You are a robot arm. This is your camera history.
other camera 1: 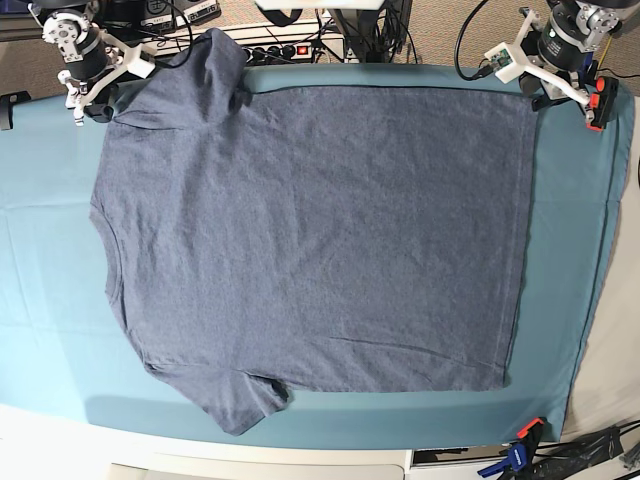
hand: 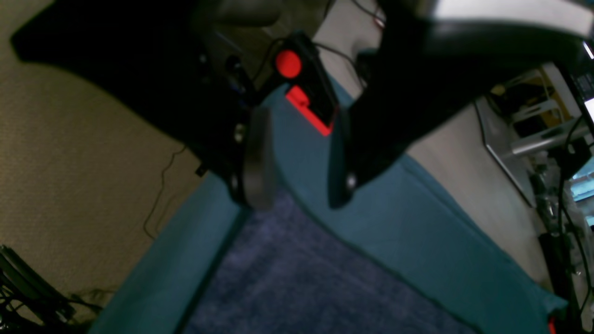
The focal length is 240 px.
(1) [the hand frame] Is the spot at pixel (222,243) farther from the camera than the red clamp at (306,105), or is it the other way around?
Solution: red clamp at (306,105)
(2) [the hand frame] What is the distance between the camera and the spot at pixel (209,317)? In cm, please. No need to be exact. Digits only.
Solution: 13
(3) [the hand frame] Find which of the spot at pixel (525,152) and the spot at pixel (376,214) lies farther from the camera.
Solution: spot at pixel (525,152)
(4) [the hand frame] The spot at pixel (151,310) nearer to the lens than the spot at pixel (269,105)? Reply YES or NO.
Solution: YES
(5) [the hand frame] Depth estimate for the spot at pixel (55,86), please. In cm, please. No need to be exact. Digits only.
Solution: 81
